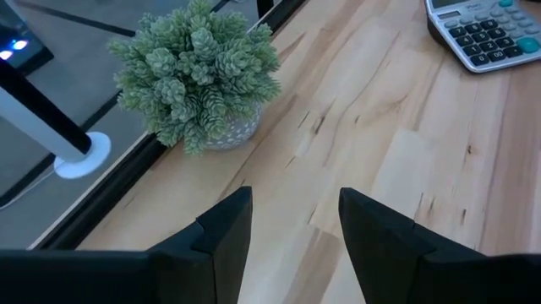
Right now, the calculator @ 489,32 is 41.3 cm from the gripper tips.
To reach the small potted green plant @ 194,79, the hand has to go left.
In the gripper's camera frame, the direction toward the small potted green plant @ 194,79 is up.
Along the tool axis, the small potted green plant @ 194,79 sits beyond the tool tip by 13.3 cm.
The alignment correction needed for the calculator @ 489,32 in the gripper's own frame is 27.4 cm right and 8.5 cm up.
